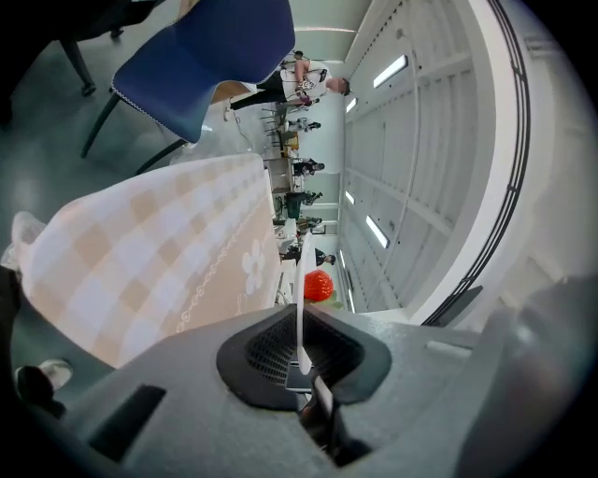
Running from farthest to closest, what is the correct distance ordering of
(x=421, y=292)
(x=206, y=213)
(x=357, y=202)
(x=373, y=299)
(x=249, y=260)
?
(x=357, y=202)
(x=373, y=299)
(x=421, y=292)
(x=249, y=260)
(x=206, y=213)

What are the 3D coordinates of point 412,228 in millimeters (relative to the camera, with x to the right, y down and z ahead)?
(1994, -143, 2093)

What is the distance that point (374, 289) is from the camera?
11.880 ft

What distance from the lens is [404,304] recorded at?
89.66 inches

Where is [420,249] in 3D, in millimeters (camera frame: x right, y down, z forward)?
(2007, 222, 1899)

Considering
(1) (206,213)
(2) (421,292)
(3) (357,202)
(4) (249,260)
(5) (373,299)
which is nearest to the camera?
(1) (206,213)

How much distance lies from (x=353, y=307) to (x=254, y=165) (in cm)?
560.0

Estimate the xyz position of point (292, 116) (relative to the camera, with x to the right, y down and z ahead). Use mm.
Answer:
(-216, -4079, 3916)

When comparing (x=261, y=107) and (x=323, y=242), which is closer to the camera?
(x=261, y=107)

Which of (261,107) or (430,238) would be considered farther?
(261,107)

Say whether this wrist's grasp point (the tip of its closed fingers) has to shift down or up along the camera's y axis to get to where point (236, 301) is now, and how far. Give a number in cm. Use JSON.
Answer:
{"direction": "down", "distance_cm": 11.0}

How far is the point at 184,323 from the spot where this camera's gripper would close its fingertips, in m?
0.200

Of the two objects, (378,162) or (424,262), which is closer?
(424,262)

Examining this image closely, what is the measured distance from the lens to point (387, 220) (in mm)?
2996

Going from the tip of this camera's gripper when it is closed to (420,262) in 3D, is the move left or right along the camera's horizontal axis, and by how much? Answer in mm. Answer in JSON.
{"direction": "right", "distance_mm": 2015}

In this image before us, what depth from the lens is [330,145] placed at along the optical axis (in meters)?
4.548

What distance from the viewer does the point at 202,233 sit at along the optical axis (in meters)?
0.218

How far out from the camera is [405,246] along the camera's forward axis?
2320 millimetres

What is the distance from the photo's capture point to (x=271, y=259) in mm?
622

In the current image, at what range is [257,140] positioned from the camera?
2.704 m

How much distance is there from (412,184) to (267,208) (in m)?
2.596

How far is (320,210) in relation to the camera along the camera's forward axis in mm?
5520

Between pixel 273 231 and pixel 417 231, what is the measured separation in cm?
249.5

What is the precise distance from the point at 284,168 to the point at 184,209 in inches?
128.92

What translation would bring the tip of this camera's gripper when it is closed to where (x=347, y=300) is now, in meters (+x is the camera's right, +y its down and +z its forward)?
(1.714, 2.254, 4.572)

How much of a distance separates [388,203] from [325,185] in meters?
2.752

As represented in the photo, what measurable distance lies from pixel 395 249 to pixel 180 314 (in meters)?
3.321
